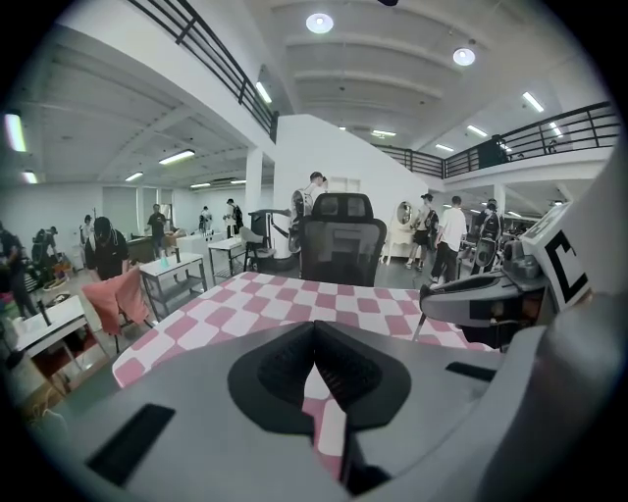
If I'm looking through this camera, how far away is the spot at (219, 174)?
A) 476 centimetres
B) 945 centimetres

A

Compute the norm of the vector from the spot at (184, 183) to the spot at (249, 193).
A) 482 centimetres
B) 2155 centimetres
C) 1019 centimetres

A

How far back from the lens is the spot at (249, 193)?
A) 82 centimetres
B) 152 centimetres
C) 281 centimetres
D) 520 centimetres

C

Let me know the depth of the spot at (209, 266).
A) 522 centimetres
B) 307 centimetres

B

How far into the scene is the spot at (387, 195), counting from the camera?
A) 696 centimetres
B) 1411 centimetres
C) 343 centimetres
D) 169 centimetres

C

How far away does the spot at (278, 147) sit from the point where this was shot?
A) 342 centimetres
B) 1523 centimetres
C) 722 centimetres
D) 3215 centimetres

A

Identify the one closer to the camera: the spot at (184, 183) or the spot at (278, 148).
A) the spot at (184, 183)
B) the spot at (278, 148)

B

In three-dimensional space, how far apart are the spot at (278, 147) and the spot at (278, 148)?

3 centimetres

